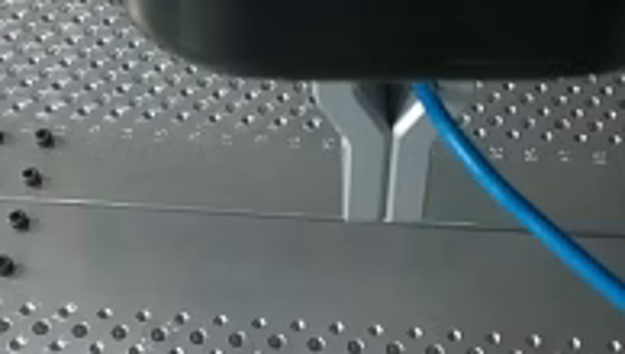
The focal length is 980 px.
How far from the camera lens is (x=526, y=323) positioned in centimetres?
50.5

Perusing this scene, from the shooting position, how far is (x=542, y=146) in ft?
1.900

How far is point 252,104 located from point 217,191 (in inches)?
2.74

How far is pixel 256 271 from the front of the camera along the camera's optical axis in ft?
1.708

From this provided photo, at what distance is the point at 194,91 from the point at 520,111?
200mm

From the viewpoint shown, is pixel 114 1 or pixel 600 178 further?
pixel 114 1

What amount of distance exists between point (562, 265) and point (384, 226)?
0.097 m

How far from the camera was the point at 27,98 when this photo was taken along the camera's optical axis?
0.598 metres

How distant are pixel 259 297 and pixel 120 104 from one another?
0.534ft

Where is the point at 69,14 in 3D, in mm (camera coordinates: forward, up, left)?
(646, 108, 161)

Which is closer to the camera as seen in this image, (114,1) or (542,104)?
(542,104)

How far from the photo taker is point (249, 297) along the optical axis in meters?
0.511

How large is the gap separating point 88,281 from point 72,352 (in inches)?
1.63

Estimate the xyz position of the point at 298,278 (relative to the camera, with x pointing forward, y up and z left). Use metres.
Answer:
(0.519, -0.054, 0.008)

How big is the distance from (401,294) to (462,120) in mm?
132

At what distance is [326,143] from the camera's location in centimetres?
57.9

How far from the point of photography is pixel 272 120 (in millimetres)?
589

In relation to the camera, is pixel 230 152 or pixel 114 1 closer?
pixel 230 152

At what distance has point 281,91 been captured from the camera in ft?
1.983

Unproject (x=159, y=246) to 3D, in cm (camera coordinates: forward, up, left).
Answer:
(53.0, -3.8, 8.3)

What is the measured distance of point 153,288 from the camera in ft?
1.685
